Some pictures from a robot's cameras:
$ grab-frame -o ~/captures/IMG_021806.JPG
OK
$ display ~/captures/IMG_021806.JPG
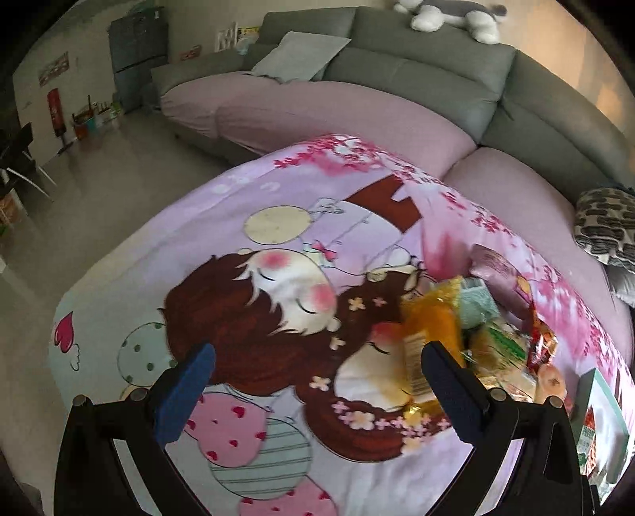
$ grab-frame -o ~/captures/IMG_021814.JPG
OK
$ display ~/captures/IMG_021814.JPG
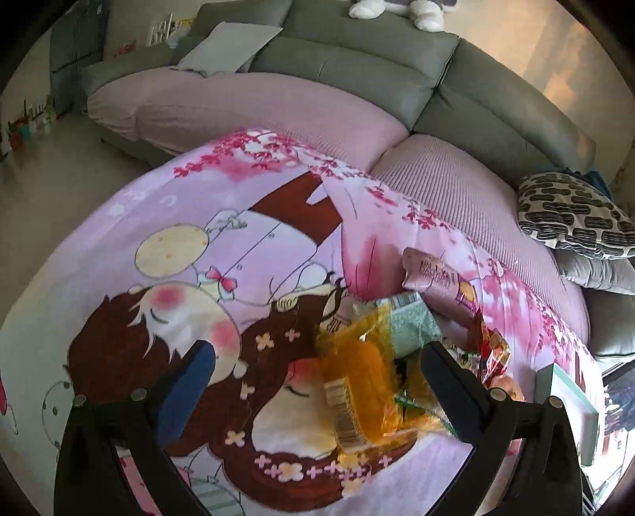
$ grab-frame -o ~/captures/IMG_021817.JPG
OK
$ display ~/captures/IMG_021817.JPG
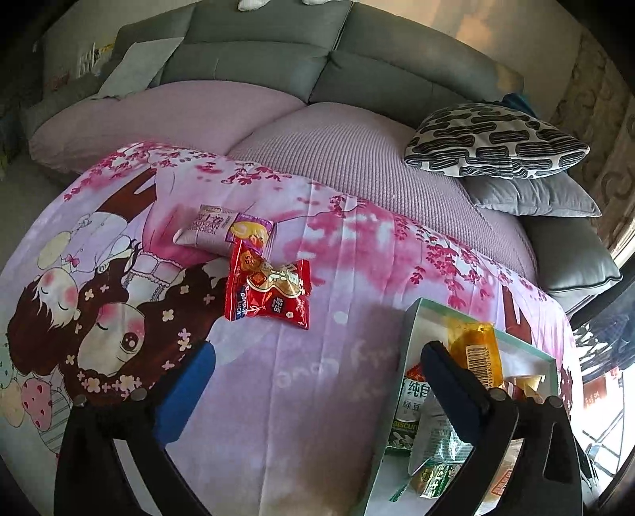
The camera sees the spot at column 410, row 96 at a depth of 62.8 cm.
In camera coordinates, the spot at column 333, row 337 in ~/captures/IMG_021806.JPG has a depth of 18.8 cm.
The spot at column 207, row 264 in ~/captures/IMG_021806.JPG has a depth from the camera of 20.7 cm.
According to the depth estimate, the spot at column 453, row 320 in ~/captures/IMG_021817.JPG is 22.7 cm from the camera.
